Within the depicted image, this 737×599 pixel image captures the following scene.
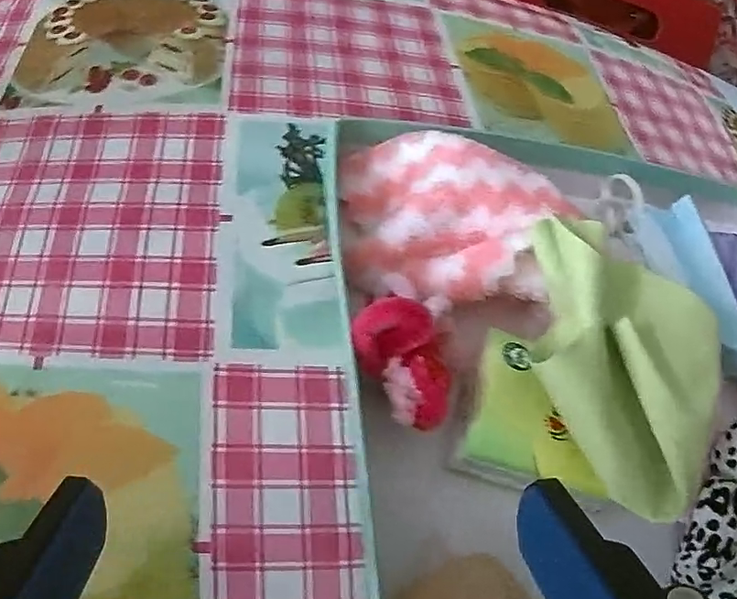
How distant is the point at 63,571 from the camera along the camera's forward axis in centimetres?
7.9

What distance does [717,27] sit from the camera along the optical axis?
0.473m

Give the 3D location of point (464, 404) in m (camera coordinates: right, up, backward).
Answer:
(0.033, -0.035, -0.186)

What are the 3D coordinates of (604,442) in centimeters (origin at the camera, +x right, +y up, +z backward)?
(6.8, -4.0, -14.7)

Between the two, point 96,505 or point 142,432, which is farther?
point 142,432

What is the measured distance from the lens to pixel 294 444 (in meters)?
0.171

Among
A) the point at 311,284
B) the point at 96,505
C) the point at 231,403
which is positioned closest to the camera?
the point at 96,505

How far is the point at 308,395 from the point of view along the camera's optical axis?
18.1 centimetres

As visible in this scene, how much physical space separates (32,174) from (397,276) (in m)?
0.157

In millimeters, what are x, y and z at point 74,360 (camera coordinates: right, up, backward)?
(-96, -19, -166)

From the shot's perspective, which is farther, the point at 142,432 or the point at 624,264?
the point at 624,264

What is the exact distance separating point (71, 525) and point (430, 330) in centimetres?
10.9

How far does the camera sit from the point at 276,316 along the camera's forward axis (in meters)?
0.193

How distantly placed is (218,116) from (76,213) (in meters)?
0.078

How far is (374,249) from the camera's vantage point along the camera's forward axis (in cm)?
19.2

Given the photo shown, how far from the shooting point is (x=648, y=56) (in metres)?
0.390

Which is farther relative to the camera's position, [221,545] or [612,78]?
[612,78]

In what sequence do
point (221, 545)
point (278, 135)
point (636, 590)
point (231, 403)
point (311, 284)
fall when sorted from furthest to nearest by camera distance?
1. point (278, 135)
2. point (311, 284)
3. point (231, 403)
4. point (221, 545)
5. point (636, 590)

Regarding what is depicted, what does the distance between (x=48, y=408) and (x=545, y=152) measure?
0.733ft

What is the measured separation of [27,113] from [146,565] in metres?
0.204

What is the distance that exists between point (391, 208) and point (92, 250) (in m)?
0.111

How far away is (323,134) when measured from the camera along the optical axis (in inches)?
9.60

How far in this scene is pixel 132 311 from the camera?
0.180 metres
